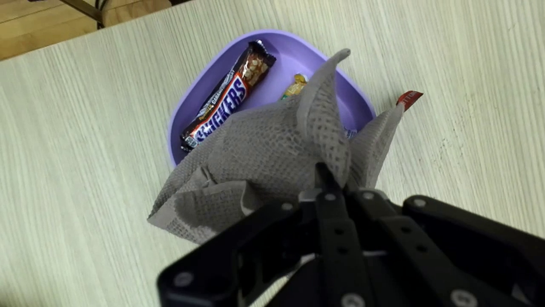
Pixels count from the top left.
Which object has the greater depth, the spot at 61,20 or the spot at 402,16? the spot at 61,20
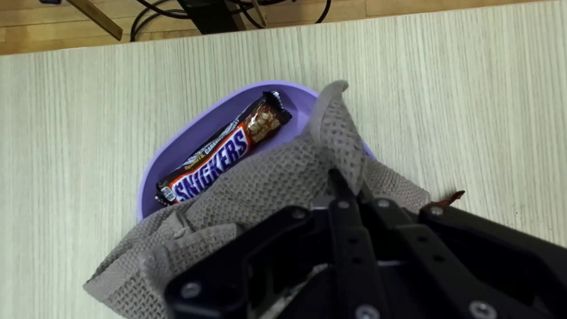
Which object has the greater depth, the spot at 473,292 or the spot at 547,26? the spot at 547,26
